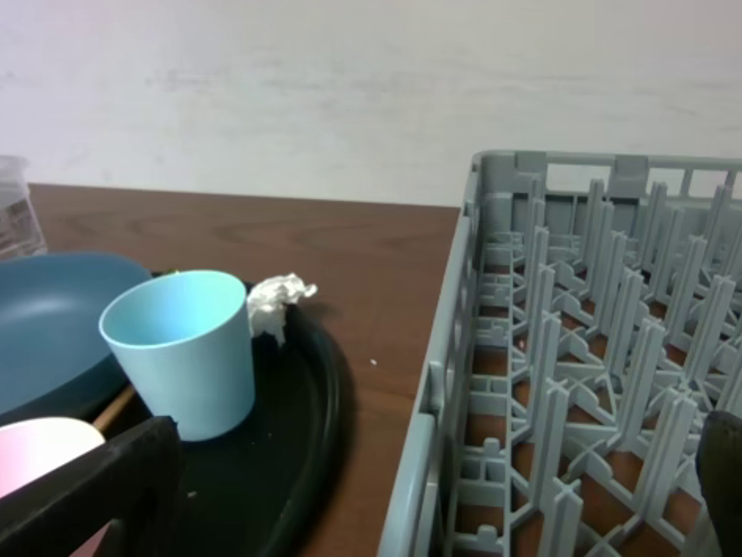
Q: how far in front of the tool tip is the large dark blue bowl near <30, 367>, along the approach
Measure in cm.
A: 22.8
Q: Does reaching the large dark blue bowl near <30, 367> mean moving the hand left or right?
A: left
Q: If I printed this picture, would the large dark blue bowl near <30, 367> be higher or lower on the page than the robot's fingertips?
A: higher
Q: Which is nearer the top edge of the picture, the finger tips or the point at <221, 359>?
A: the point at <221, 359>
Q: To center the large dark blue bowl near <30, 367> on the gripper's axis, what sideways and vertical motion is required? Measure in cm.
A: left by 29.7, down by 14.3
